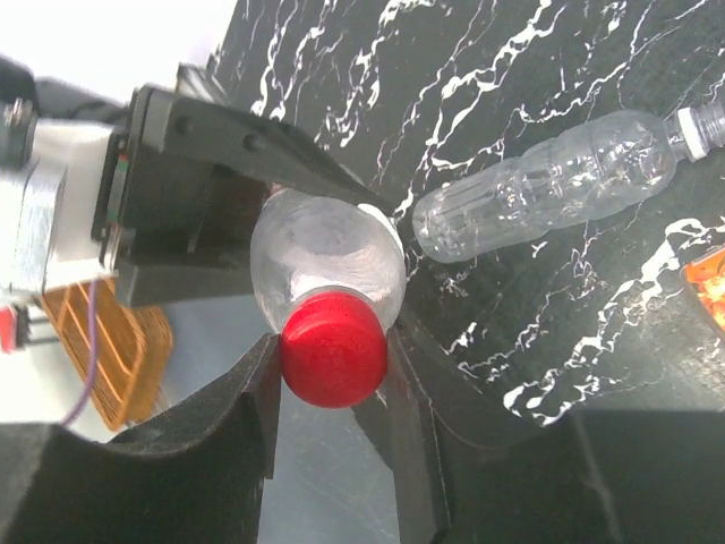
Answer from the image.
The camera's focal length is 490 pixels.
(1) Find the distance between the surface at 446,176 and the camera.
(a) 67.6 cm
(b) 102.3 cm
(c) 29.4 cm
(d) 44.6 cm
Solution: d
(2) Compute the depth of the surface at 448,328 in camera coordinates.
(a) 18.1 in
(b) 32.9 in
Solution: a
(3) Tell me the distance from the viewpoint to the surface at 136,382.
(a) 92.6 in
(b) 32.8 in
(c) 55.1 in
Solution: b
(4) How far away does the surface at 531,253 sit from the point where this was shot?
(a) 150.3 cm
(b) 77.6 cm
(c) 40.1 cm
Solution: c
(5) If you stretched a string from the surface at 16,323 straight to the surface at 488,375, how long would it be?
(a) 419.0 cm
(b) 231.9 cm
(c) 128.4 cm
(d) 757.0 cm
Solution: b
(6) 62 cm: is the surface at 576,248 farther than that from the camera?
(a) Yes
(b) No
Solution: b
